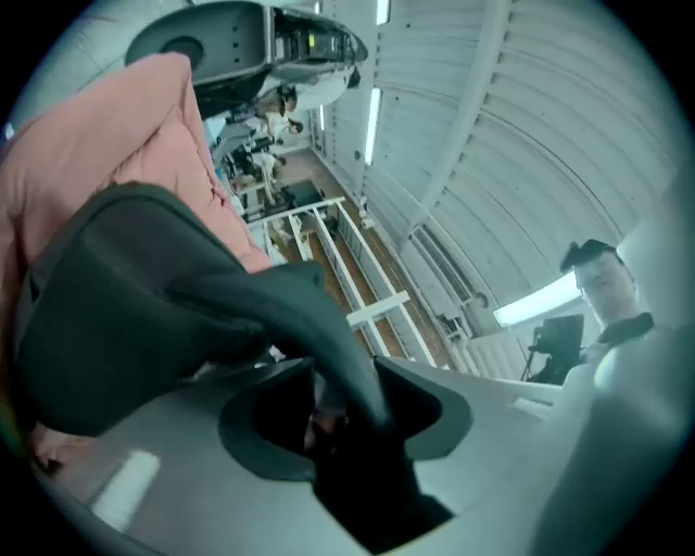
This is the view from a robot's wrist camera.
<question>Say the depth of pixel <307, 142>. Give it in metres. Digits only.</question>
<answer>4.97</answer>
<question>What depth does the camera see pixel <477, 224> at? Give it in metres. Digits only.</question>
<answer>1.63</answer>
<question>Estimate the distance from the camera to pixel <324, 178>. Give it in metres. Digits only.</question>
<answer>4.30</answer>
